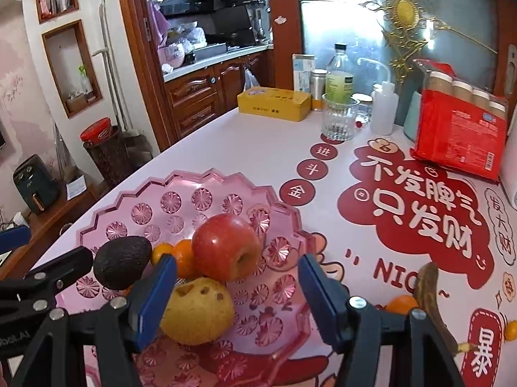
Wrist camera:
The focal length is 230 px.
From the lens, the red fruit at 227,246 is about 19.8 cm away.
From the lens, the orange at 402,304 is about 16.2 cm away.
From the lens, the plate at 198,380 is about 13.7 cm away.
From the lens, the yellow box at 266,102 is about 54.3 cm away.
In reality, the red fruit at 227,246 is 6.7 cm wide.
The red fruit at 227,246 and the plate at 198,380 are 12.3 cm apart.
